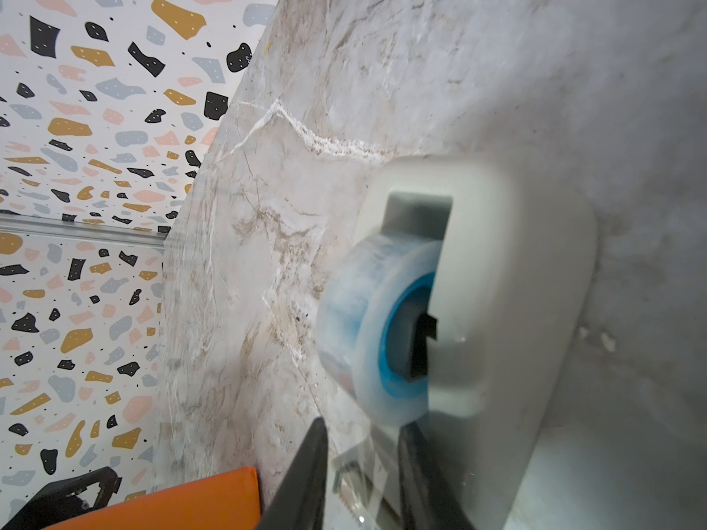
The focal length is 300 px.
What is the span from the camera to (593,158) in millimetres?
88

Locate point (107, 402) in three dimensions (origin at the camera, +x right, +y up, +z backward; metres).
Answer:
(-0.585, -0.306, -0.728)

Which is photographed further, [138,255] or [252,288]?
[138,255]

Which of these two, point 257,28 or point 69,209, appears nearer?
point 257,28

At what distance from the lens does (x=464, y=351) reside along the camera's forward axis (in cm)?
6.6

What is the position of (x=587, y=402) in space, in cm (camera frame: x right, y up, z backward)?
(6.8, -3.7, -8.5)

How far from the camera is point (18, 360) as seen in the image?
663 mm

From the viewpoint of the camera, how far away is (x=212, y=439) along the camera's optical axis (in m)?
0.35

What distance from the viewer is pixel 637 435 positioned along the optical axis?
7.6cm

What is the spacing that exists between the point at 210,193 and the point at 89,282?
0.55m

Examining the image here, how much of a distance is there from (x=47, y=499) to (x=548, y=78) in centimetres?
48.9

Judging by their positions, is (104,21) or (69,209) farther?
(69,209)

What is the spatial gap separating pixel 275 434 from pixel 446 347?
21.3 cm

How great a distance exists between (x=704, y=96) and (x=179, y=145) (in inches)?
25.64

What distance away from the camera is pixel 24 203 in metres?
0.66

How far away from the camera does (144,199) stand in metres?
0.70

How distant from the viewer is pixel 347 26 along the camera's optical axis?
0.665ft

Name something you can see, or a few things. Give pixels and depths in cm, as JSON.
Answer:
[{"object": "white tape dispenser", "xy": [496, 274], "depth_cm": 6.2}, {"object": "blue core", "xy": [393, 334], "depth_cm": 7.0}]
